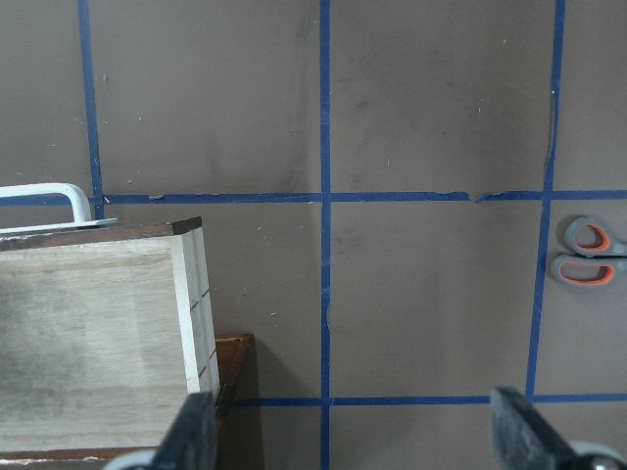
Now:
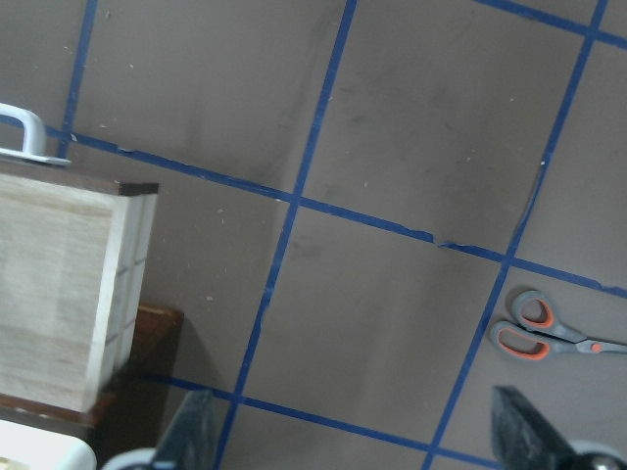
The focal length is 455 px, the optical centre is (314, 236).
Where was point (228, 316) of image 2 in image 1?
[295, 326]
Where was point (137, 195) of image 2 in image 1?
[187, 231]
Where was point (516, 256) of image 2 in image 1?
[554, 188]
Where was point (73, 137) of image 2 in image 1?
[106, 199]
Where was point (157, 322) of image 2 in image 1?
[232, 349]
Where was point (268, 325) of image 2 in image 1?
[335, 323]
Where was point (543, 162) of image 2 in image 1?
[553, 91]
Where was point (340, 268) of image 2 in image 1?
[387, 250]
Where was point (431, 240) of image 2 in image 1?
[467, 198]
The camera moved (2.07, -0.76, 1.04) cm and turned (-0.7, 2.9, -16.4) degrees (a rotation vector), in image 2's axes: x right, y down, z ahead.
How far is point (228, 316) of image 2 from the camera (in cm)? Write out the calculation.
Match in image 1: (295, 326)
Lens distortion: small
Corrected for the turn = (295, 326) rotated by (0.7, -2.9, 16.4) degrees = (248, 308)
Parallax in x = 248 - 228 = 20 px
Pixels from centre = 248 - 314 = -66 px
Depth = (focal length * move right - pixels from centre * move ahead) / parallax = (455 * 2.07 - (-66) * 1.04) / 20 = (941.85 - (-68.64)) / 20 = 1010.49 / 20 = 50.5 cm
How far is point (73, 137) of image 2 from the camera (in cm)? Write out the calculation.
Match in image 1: (106, 199)
Lens distortion: small
Corrected for the turn = (106, 199) rotated by (0.7, -2.9, 16.4) degrees = (98, 130)
Parallax in x = 98 - 73 = 25 px
Pixels from centre = 98 - 314 = -216 px
Depth = (focal length * move right - pixels from centre * move ahead) / parallax = (455 * 2.07 - (-216) * 1.04) / 25 = (941.85 - (-224.64)) / 25 = 1166.49 / 25 = 46.7 cm
